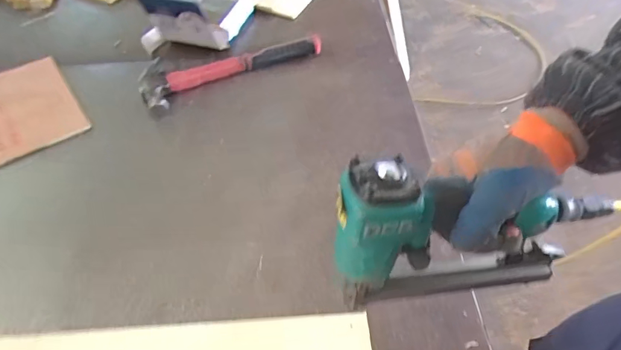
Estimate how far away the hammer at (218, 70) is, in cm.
79.5
